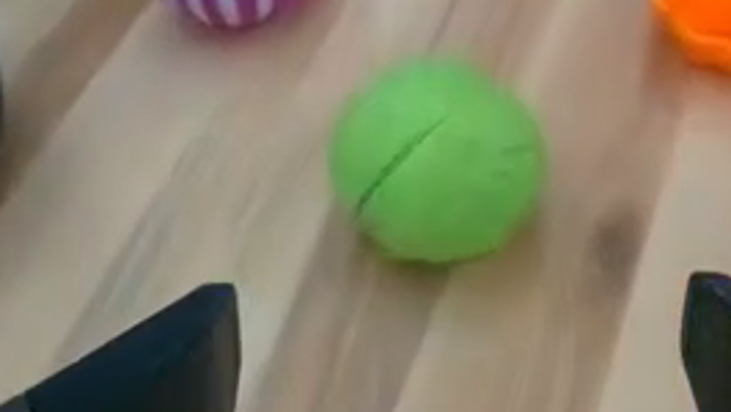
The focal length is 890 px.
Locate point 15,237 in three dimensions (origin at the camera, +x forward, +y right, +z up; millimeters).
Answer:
(251, -98, -9)

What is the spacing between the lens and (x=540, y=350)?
0.213 m

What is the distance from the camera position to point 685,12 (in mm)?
236

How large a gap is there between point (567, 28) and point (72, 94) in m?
0.154

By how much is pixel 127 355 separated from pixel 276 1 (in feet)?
0.644

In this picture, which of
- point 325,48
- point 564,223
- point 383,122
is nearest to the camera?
point 383,122

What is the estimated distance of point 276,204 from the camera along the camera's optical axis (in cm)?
24.6

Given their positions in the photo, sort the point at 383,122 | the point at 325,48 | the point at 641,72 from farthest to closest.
the point at 325,48 → the point at 641,72 → the point at 383,122

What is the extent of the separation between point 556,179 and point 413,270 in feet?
0.151

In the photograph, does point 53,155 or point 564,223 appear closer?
point 564,223

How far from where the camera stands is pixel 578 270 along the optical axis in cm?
22.2

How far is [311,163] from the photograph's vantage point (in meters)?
0.251

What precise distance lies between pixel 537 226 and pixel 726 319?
13.8cm

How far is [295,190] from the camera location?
0.247 m

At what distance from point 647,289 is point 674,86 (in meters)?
0.065

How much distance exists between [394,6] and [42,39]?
0.117 meters

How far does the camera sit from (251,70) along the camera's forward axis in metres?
0.274

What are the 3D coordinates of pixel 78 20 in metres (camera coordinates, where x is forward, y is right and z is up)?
(0.296, -0.096, 0.062)

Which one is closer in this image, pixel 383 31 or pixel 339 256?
pixel 339 256

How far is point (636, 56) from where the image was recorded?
10.07 inches

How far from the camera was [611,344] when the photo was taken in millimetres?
211

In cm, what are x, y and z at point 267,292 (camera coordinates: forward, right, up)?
(23.1, -2.5, -2.2)
